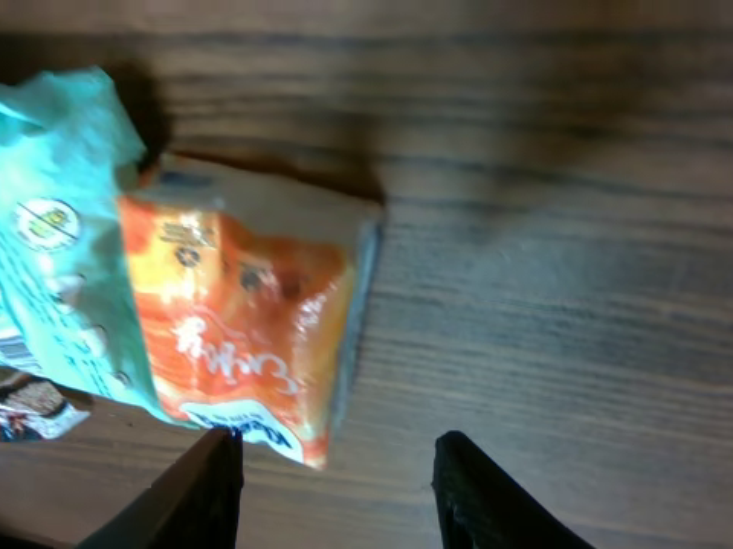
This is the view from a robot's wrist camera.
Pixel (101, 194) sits 4 inches from the camera.
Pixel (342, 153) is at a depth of 4 inches.
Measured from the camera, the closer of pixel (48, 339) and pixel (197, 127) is pixel (197, 127).
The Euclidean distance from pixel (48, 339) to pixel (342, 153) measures 4 inches.
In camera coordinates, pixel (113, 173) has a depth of 4 inches.
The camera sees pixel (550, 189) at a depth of 4 inches.
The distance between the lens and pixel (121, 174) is 4 inches.
